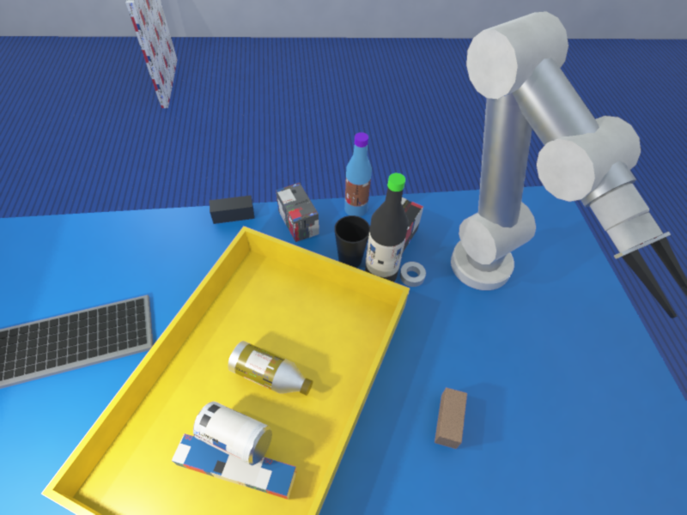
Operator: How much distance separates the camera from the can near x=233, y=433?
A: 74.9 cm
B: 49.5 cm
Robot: A
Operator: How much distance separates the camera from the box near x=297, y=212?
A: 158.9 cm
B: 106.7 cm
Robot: B
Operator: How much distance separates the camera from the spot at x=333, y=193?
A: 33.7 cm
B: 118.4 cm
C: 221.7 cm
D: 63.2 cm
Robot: C
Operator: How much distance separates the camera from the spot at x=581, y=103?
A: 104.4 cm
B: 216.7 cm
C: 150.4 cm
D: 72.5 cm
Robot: D
